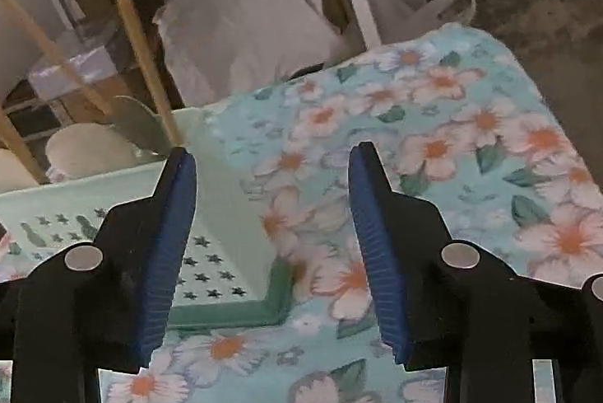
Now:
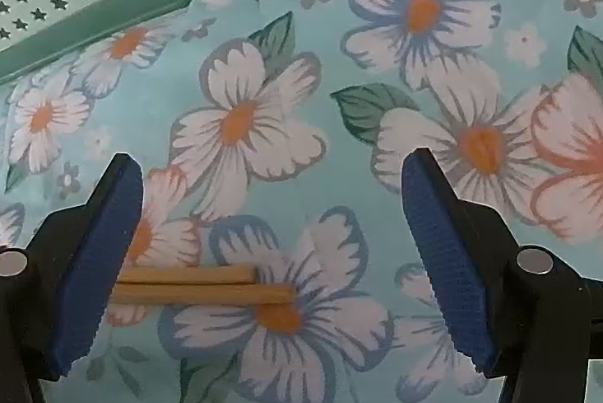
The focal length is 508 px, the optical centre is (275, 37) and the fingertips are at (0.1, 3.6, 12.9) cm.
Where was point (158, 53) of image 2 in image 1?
[255, 367]
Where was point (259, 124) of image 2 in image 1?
out of view
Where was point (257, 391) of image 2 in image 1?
out of view
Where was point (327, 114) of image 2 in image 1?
out of view
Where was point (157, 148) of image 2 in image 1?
out of view
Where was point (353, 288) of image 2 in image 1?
out of view
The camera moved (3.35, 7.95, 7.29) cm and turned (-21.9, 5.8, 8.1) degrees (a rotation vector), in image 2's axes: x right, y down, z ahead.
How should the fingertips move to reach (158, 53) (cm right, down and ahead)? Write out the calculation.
In image 1: (255, 367)
Lens distortion: too large to triangulate
Estimated depth ~ 23.5 cm
Right of the camera = (x - centre x) * depth / focal length = (158 - 275) * 23.5 / 508 = -5.4 cm
Down from the camera = (y - centre y) * depth / focal length = (53 - 37) * 23.5 / 508 = 0.7 cm
Offset = (right, down, depth) - fingertips = (-5.4, 0.7, 23.5) - (0.1, 3.6, 12.9) = (-5.5, -2.9, 10.6) cm
Between the fingers? no
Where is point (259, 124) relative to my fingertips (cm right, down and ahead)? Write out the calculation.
In image 1: out of view, so can't triangulate
Estimated depth ~ 19.0 cm
Right of the camera = (x - centre x) * depth / focal length = (259 - 275) * 19.0 / 508 = -0.6 cm
Down from the camera = (y - centre y) * depth / focal length = (124 - 37) * 19.0 / 508 = 3.3 cm
Offset = (right, down, depth) - fingertips = (-0.6, 3.3, 19.0) - (0.1, 3.6, 12.9) = (-0.7, -0.3, 6.1) cm
Between the fingers? no
